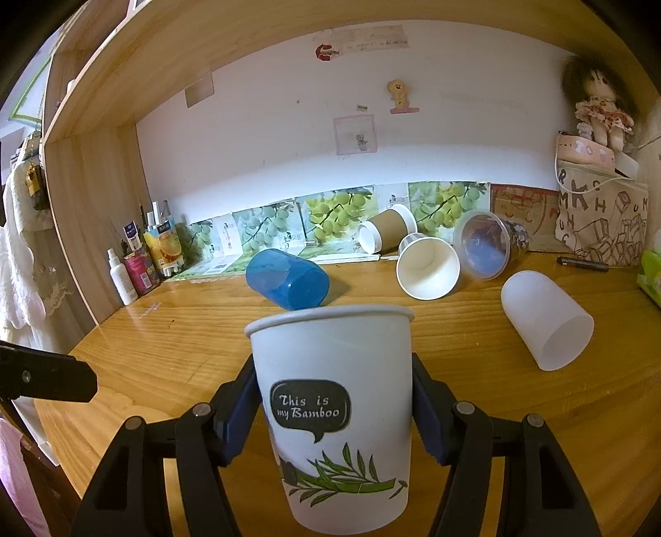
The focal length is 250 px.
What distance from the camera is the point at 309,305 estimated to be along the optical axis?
0.944 feet

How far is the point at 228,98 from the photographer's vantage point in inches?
14.69

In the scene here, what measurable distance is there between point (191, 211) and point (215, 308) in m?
0.328

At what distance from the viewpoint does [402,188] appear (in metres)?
0.414

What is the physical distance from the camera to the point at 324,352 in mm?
73

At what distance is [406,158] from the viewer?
0.386 meters

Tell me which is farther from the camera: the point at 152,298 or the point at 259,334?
the point at 152,298

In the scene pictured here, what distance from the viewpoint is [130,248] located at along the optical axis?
0.431 meters

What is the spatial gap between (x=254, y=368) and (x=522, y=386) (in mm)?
192

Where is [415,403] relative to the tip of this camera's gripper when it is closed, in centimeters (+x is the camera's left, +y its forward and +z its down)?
(-3.0, -4.3, 0.6)

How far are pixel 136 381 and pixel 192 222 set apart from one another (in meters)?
0.437

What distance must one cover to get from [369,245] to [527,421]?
359 millimetres

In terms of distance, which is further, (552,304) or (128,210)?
(128,210)

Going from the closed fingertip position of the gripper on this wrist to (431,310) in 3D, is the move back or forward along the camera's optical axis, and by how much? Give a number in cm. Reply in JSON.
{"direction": "forward", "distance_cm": 13.0}

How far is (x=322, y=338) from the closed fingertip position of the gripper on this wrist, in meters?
0.060

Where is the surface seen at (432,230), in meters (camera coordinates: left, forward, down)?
(-0.182, 0.442, -0.115)

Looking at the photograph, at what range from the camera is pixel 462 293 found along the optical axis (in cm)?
27.6

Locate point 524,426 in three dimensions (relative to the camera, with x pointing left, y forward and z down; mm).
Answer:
(-63, 58, 45)

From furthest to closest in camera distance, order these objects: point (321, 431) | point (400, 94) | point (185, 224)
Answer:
point (185, 224)
point (400, 94)
point (321, 431)

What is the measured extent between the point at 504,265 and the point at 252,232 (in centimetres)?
47.7

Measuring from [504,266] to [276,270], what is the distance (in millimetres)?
272

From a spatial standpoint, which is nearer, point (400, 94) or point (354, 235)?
point (400, 94)

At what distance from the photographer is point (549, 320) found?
140mm

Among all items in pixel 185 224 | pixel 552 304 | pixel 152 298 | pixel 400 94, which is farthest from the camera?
pixel 185 224

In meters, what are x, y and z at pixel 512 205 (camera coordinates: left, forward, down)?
(-0.336, 0.373, -0.162)

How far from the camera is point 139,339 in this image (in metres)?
0.304

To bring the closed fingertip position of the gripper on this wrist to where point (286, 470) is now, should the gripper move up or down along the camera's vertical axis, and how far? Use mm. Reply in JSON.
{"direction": "down", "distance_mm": 26}
